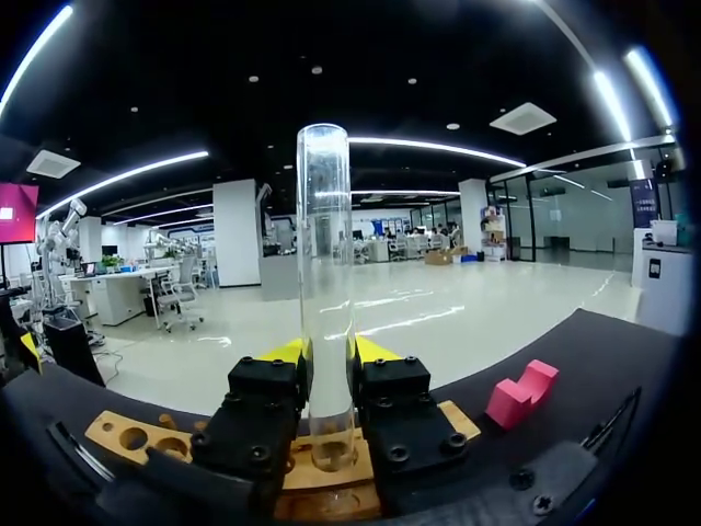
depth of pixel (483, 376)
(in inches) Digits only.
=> 8.9
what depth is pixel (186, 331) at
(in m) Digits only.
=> 2.239
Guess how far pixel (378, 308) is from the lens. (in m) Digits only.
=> 2.914
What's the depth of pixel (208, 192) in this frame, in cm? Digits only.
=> 478.8
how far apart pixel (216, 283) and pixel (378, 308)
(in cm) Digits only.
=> 364.4
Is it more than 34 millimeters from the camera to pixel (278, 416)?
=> Yes.
